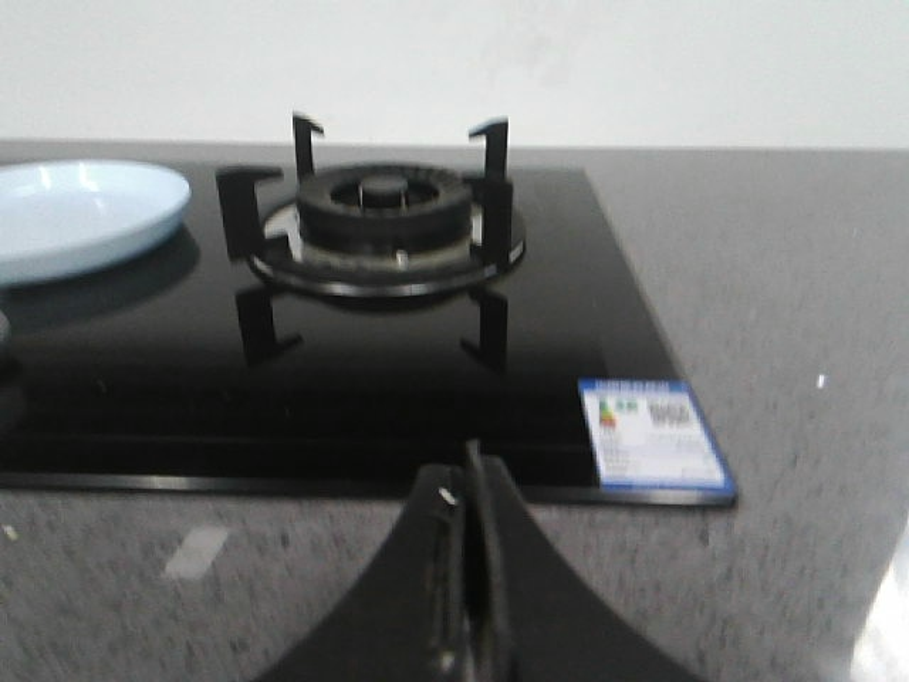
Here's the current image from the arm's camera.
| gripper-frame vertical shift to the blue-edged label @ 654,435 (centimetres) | down: 6.2 |
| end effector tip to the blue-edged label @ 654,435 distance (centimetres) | 16.9 |
